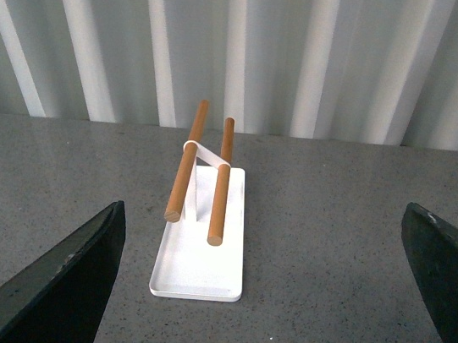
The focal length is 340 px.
Query: sideways and vertical correction to aim the gripper at the white tray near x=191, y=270? Roughly is fine.
Result: 6 centimeters left / 27 centimeters down
Query: I'd like the distance from the camera to the white tray. Roughly is fine.
Result: 42 centimeters
